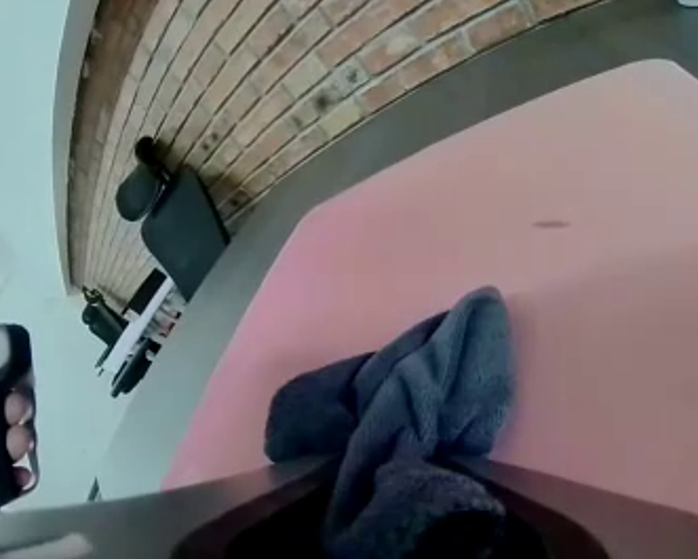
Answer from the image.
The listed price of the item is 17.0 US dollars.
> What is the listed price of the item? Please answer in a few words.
17.0 US dollars
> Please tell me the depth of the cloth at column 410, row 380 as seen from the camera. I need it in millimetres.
106 millimeters
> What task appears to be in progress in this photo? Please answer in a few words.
Handling a cloth with a gripper
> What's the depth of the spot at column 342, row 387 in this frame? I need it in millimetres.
116 millimeters
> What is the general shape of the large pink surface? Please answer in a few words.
Rectangular with rounded corners
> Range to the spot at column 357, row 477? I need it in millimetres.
87 millimeters
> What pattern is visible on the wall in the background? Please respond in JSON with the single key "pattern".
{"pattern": "brick"}
